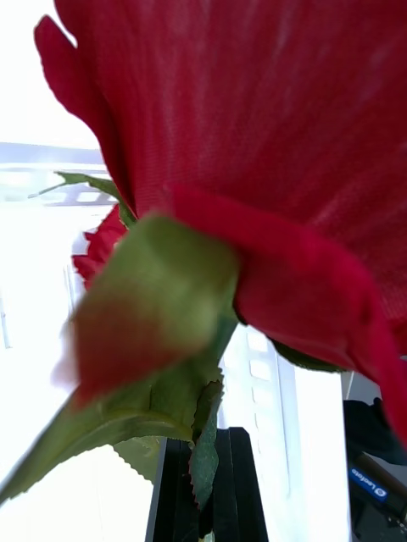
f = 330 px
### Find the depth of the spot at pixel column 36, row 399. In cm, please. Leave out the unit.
25.8

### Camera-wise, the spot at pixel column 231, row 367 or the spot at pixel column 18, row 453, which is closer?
spot at pixel column 18, row 453

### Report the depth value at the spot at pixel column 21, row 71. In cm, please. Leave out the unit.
26.5

